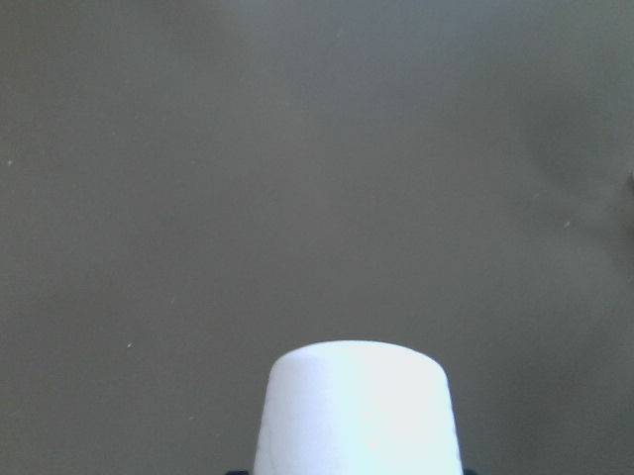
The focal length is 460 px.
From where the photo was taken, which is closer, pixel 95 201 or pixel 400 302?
pixel 95 201

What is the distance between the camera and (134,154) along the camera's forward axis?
0.295 m

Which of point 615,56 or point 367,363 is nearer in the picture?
point 367,363

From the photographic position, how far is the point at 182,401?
0.289m

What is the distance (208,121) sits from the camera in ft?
1.001

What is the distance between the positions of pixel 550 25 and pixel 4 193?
40.6 cm

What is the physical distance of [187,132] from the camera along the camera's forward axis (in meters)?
0.302

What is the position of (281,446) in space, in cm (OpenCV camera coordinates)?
(-0.6, 3.6, 7.9)

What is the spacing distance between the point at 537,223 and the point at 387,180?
0.395 feet

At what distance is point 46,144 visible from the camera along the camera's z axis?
0.937 ft

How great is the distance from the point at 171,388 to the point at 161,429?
1.01 inches

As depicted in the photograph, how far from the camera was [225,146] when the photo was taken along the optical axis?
0.306m

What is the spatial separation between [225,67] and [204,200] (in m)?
0.091

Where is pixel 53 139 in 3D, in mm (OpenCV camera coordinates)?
(-164, -63, 287)

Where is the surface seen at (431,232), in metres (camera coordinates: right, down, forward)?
(0.081, -0.006, 0.329)

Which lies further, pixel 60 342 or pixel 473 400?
pixel 473 400

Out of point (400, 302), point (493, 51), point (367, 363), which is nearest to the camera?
point (367, 363)

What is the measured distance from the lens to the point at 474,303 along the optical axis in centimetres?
33.1

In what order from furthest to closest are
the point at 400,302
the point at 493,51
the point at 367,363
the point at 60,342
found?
the point at 493,51 > the point at 400,302 > the point at 60,342 > the point at 367,363

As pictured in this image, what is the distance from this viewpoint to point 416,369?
0.299 feet

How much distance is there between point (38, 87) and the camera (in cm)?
28.7

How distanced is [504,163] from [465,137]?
37 mm

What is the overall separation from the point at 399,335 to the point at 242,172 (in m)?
0.155
